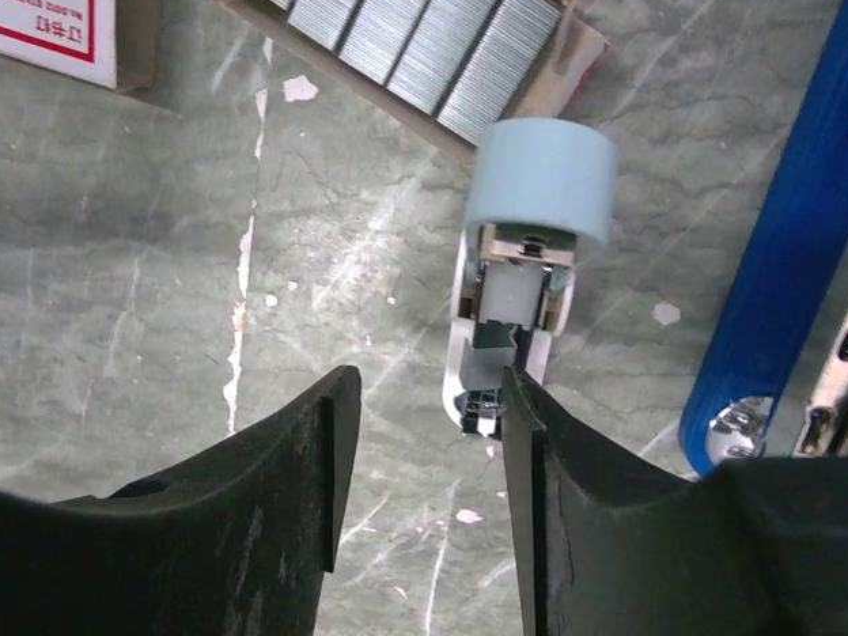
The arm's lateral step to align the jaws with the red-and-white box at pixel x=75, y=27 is 3 inches left.
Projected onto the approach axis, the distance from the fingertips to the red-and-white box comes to 2 inches.
